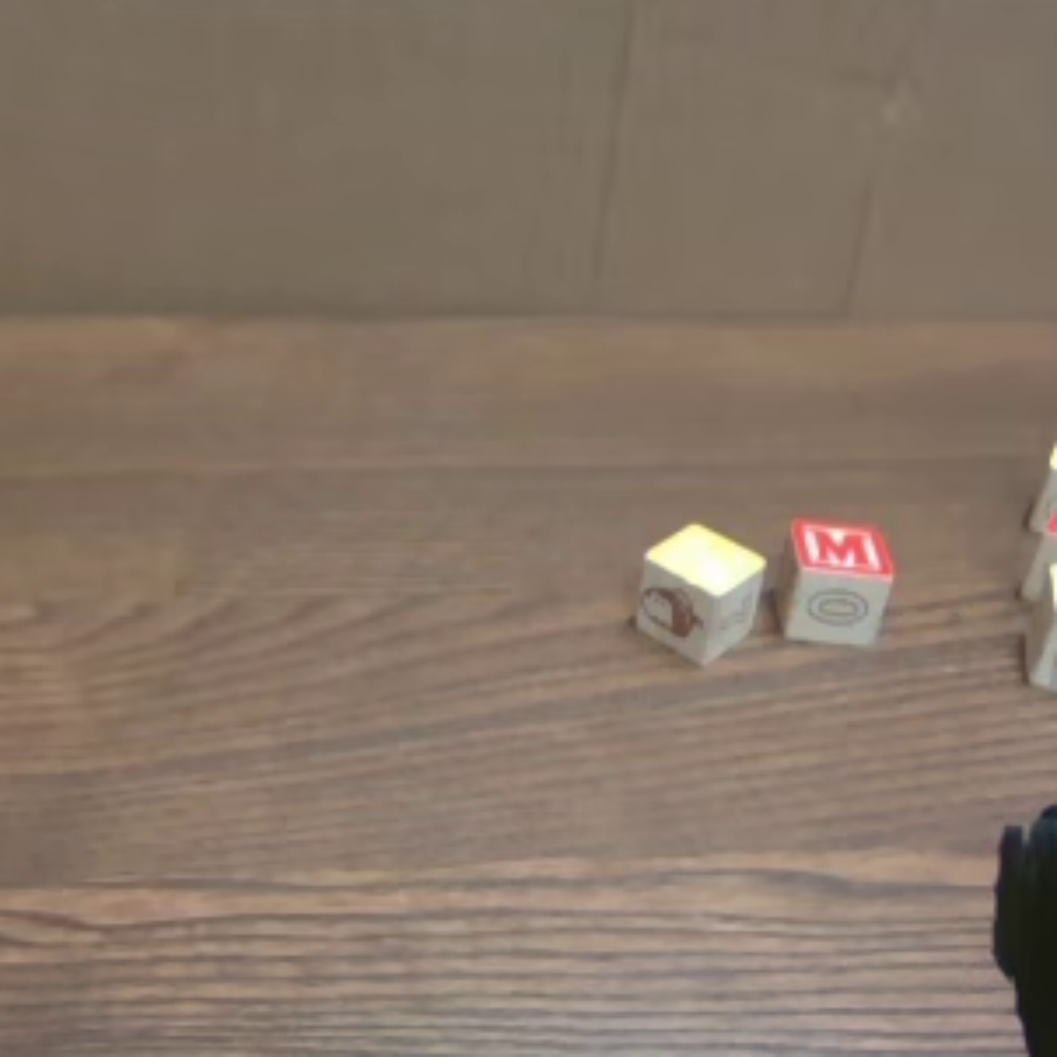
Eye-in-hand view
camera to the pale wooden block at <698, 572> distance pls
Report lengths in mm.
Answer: Close to 371 mm.
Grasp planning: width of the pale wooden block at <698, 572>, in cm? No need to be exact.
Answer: About 4 cm, judging by the image.
